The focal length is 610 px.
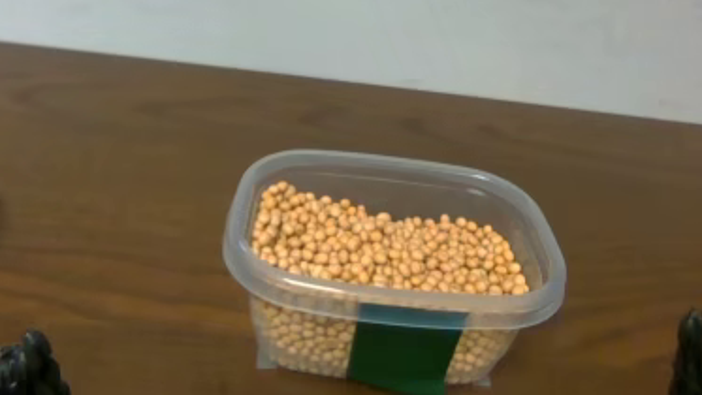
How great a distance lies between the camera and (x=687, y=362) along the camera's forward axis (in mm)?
88

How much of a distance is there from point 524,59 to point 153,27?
0.373 metres

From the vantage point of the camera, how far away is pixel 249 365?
306mm

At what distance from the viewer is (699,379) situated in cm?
8.5

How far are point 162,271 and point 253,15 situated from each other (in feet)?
1.038

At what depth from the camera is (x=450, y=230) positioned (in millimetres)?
329

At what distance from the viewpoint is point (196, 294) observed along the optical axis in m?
0.342

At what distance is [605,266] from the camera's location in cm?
42.2

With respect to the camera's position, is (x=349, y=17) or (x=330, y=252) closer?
(x=330, y=252)

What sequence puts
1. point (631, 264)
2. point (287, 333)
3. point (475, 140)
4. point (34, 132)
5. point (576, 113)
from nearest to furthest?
1. point (287, 333)
2. point (631, 264)
3. point (34, 132)
4. point (475, 140)
5. point (576, 113)

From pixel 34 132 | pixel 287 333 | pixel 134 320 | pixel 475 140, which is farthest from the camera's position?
pixel 475 140

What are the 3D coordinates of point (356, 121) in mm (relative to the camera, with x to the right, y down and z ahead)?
(5, -69, 550)

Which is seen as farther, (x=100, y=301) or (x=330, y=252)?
(x=100, y=301)

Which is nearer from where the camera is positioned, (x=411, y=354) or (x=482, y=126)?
(x=411, y=354)

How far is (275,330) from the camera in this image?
27.9 cm

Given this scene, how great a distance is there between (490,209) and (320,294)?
13.6 cm

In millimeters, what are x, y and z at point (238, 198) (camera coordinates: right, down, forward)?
(-55, 0, 298)

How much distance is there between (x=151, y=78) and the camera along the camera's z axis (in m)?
0.564

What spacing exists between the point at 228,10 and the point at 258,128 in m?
0.143

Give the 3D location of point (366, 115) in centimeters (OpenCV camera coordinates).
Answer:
(1.4, -7.6, 56.4)

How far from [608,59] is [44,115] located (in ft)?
1.779

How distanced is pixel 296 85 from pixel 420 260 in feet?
1.122

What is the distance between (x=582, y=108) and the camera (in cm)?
66.1
